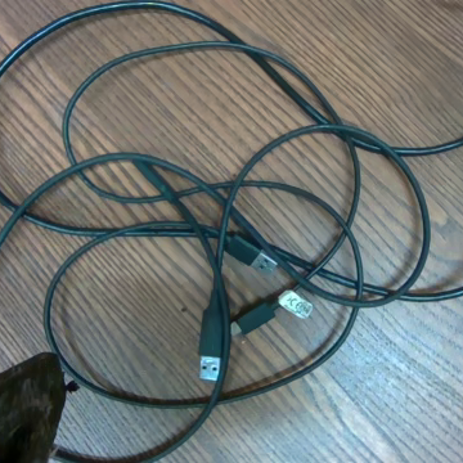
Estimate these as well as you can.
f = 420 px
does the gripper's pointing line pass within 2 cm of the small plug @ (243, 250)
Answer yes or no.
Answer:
No
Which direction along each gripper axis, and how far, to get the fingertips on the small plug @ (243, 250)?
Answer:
Left: 1.6 cm / down: 4.3 cm / forward: 14.1 cm
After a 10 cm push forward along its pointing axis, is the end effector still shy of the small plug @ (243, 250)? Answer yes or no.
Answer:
Yes
